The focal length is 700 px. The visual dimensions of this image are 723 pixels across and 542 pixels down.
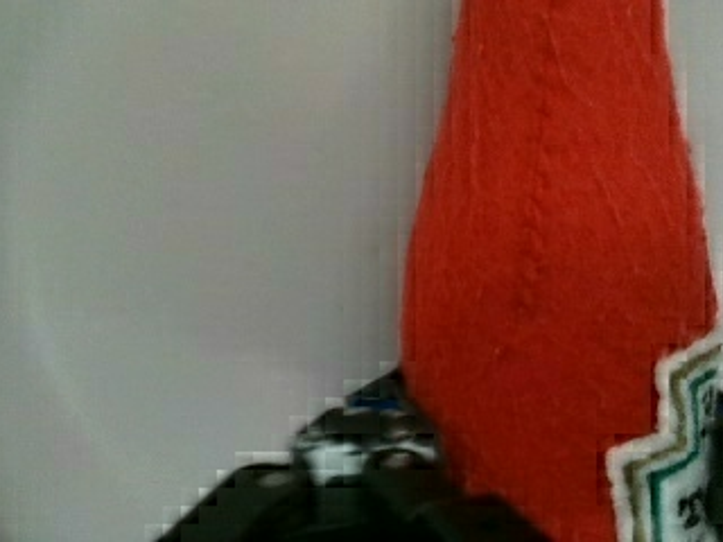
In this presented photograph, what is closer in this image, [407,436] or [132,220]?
[407,436]

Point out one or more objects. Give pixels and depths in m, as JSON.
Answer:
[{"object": "red ketchup", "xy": [554, 281], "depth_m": 0.137}, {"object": "plate", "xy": [136, 226], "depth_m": 0.169}]

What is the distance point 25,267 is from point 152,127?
0.04m

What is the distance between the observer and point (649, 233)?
5.37 inches

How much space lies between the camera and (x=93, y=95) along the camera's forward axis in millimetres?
167

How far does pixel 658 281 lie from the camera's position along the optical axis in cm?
13.5

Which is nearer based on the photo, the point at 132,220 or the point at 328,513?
the point at 328,513

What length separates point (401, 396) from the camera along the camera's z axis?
0.14 metres

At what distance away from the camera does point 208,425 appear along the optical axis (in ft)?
0.57

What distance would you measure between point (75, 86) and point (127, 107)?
0.49 inches

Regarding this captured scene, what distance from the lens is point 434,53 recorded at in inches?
6.47

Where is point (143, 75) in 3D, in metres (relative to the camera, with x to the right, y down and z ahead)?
(-0.051, -0.046, 0.167)

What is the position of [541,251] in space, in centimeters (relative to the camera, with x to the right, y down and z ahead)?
(3.6, -0.4, 13.7)

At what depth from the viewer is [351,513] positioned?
105 millimetres

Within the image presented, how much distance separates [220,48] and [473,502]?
4.80 inches

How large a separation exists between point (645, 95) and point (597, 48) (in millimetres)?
14

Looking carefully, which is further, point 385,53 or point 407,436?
point 385,53

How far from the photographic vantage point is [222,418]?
0.570 feet
